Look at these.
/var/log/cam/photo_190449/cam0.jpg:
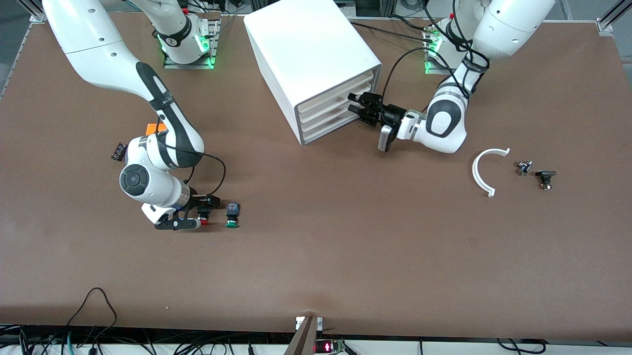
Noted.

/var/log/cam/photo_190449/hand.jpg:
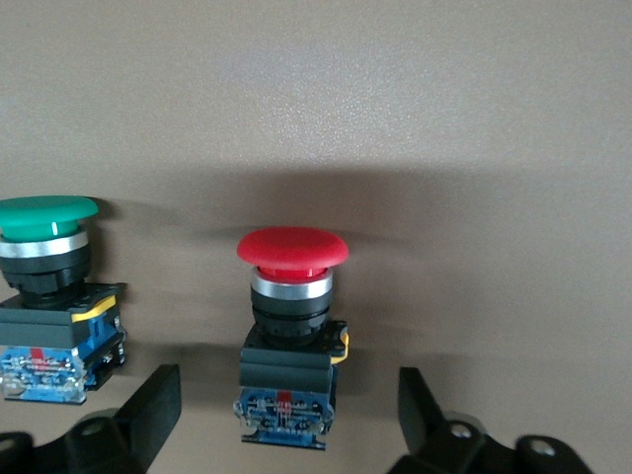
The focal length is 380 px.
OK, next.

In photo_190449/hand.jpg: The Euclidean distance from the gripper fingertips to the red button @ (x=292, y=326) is 0.043 meters.
